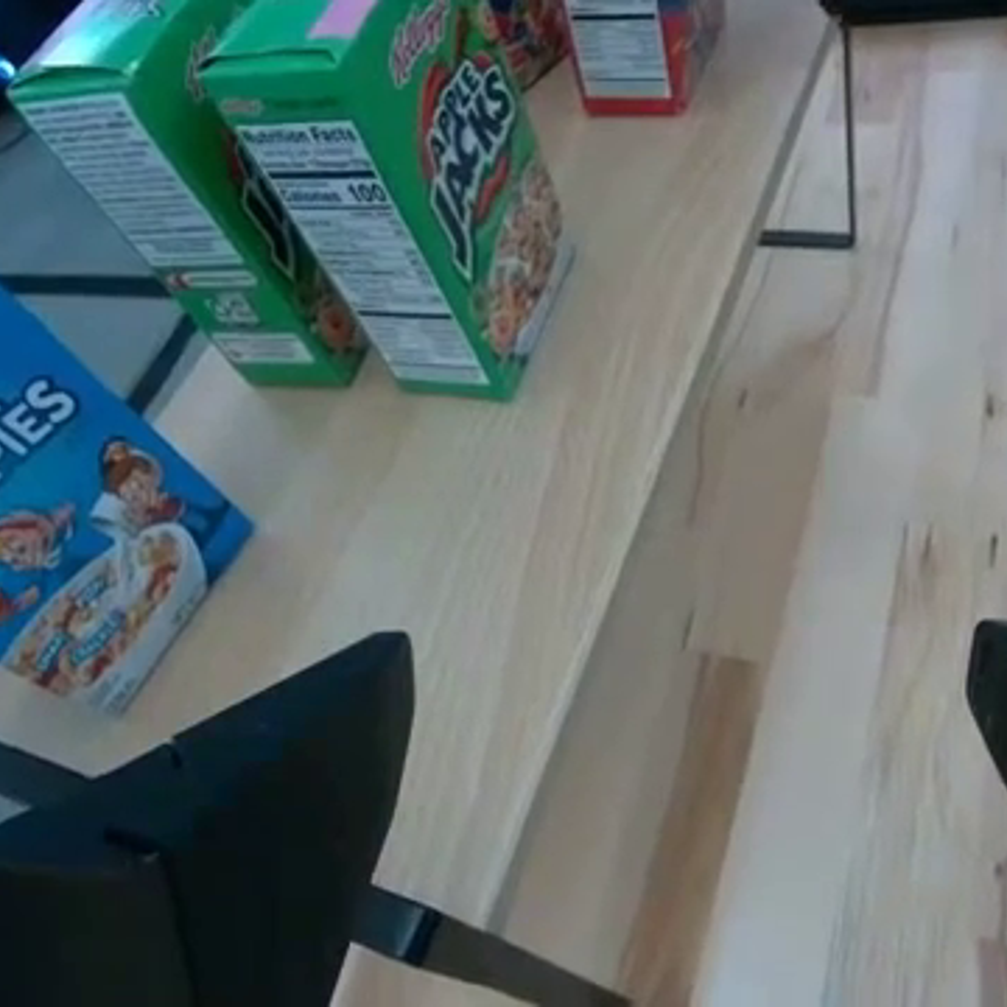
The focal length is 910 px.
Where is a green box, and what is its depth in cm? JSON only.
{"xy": [362, 88], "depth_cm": 21.1}
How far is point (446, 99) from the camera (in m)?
0.242
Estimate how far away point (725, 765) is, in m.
0.367
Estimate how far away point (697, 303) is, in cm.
30.5
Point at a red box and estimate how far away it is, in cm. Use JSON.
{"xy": [625, 57], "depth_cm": 34.7}
